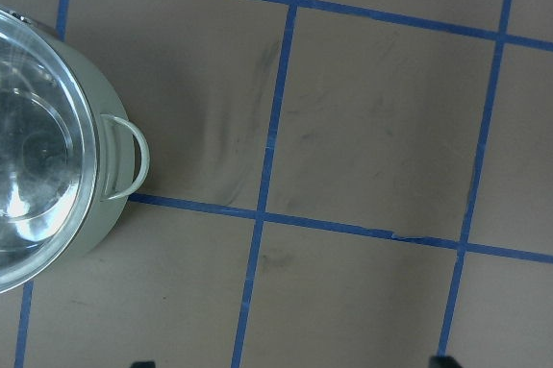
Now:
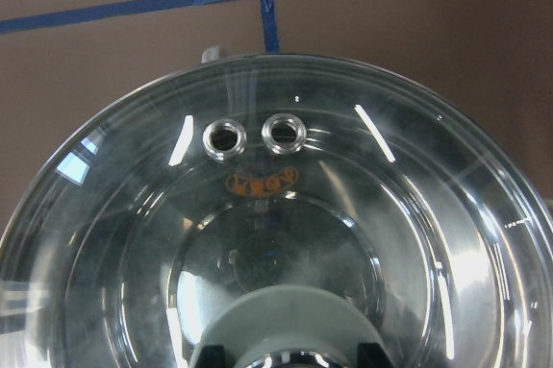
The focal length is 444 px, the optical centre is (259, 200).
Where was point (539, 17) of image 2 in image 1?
[234, 35]
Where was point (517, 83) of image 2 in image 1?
[211, 72]
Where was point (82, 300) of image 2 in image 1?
out of view
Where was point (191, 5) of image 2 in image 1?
out of view
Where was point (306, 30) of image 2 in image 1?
out of view
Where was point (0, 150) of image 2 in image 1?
out of view
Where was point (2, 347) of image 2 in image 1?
out of view
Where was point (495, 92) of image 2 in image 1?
[196, 74]
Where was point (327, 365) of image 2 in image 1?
out of view
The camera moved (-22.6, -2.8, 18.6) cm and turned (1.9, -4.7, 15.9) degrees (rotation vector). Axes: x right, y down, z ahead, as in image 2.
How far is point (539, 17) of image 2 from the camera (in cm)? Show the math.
Same point in image 1: (234, 35)
Lens distortion: small
With the camera's turn undone = (234, 35) rotated by (-1.9, 4.7, -15.9) degrees = (229, 60)
Parallax in x = 229 - 539 = -310 px
Pixels from centre = 229 - 259 = -30 px
Depth = (focal length · move right - pixels from centre · move ahead) / parallax = (444 · (-22.6) - (-30) · 18.6) / (-310) = (-10034.4 - (-558)) / (-310) = -9476.4 / (-310) = 30.6 cm
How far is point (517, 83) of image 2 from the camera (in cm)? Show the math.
Same point in image 1: (211, 72)
Lens distortion: small
With the camera's turn undone = (211, 72) rotated by (-1.9, 4.7, -15.9) degrees = (217, 101)
Parallax in x = 217 - 517 = -300 px
Pixels from centre = 217 - 259 = -42 px
Depth = (focal length · move right - pixels from centre · move ahead) / parallax = (444 · (-22.6) - (-42) · 18.6) / (-300) = (-10034.4 - (-781.2)) / (-300) = -9253.2 / (-300) = 30.8 cm
